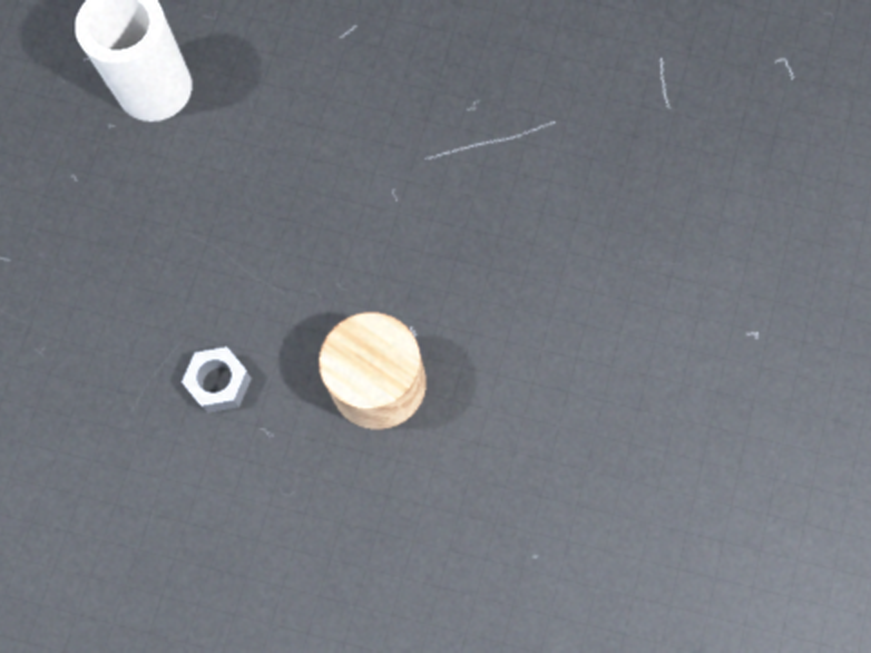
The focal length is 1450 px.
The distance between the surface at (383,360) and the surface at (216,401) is 6.3 cm.
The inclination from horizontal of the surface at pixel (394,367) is 0°.
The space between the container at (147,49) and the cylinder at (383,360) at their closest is 11.6 cm.
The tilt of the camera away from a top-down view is 19°.
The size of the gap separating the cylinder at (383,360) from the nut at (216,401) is 2.9 cm.
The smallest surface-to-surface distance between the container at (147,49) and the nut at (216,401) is 9.7 cm.
